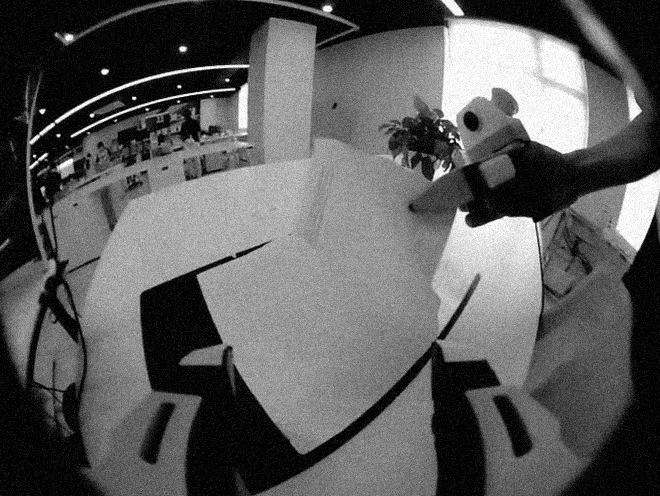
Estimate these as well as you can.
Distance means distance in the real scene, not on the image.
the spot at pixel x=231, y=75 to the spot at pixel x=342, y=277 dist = 728.8 centimeters
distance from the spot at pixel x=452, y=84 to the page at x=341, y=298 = 276.2 centimeters
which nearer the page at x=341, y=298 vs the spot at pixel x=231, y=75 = the page at x=341, y=298
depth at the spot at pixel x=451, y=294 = 27.4 centimeters
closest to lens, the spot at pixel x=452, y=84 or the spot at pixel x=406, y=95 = the spot at pixel x=452, y=84
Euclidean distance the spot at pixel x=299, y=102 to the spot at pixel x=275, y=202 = 268.4 centimeters
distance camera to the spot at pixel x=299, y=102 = 246.9 centimeters
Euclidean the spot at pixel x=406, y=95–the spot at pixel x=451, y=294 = 281.9 centimeters
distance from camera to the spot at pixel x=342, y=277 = 30.7 centimeters
